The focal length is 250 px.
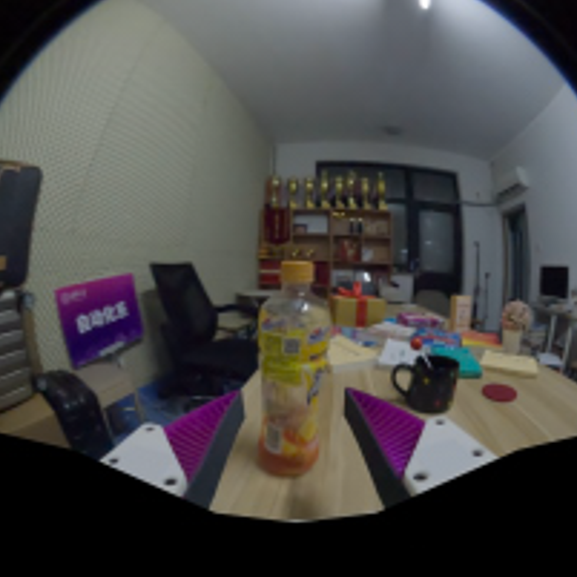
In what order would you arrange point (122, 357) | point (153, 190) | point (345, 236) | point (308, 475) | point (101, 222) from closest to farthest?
point (308, 475), point (101, 222), point (122, 357), point (153, 190), point (345, 236)

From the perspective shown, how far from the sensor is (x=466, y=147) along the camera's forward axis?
2.68 m

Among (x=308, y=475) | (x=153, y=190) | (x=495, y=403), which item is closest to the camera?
(x=308, y=475)

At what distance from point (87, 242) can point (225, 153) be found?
1764 mm

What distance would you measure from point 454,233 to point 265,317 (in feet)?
13.11

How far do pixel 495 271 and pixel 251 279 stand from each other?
3.85 m

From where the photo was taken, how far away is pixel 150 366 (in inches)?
60.71

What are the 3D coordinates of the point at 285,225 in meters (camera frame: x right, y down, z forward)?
(-0.042, -0.862, 3.357)

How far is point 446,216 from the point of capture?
124.99 inches

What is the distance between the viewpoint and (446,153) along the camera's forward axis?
3.02 meters

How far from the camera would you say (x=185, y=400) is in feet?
5.05

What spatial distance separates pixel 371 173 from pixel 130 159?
3254mm

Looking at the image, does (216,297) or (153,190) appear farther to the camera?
(216,297)

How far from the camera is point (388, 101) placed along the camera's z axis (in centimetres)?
217.0

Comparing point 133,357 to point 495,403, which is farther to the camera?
point 133,357

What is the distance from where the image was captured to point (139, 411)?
1028 millimetres

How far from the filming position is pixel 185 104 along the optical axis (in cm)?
148.8

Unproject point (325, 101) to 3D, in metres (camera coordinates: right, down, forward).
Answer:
(0.429, -2.264, 2.386)

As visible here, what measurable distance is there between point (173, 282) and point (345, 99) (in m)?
2.73

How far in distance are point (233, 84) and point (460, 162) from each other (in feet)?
11.69

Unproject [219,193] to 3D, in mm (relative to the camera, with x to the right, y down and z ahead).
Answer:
(-686, -940, 2307)

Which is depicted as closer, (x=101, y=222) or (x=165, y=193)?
(x=101, y=222)

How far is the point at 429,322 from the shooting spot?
902mm
